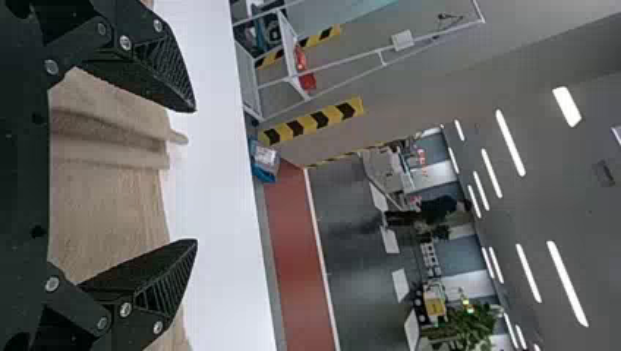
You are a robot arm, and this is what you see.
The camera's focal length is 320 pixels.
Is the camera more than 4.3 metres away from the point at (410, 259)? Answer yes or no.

Yes.

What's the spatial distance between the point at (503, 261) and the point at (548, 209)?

Approximately 5.9 metres.

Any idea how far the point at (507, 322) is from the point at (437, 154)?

Approximately 7.1 metres.

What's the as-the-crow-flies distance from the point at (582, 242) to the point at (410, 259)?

Approximately 6.2 metres.

